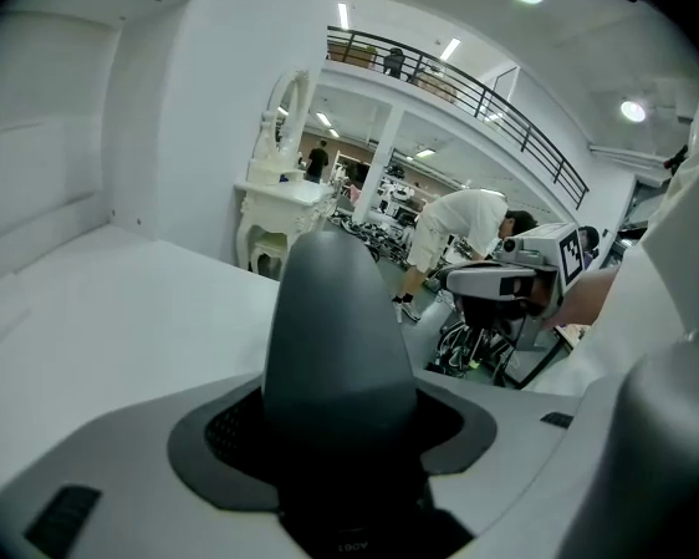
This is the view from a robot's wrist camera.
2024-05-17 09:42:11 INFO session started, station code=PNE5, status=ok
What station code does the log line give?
The log line gives the station code PNE5.
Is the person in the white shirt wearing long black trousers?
No, that person is wearing pale shorts.
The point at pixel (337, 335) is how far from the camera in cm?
~7.5 centimeters.
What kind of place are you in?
It is a large indoor workspace with white walls and an upper level behind a railing.
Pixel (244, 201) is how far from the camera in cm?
~90.4 centimeters.
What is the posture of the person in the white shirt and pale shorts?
Bent over forwards
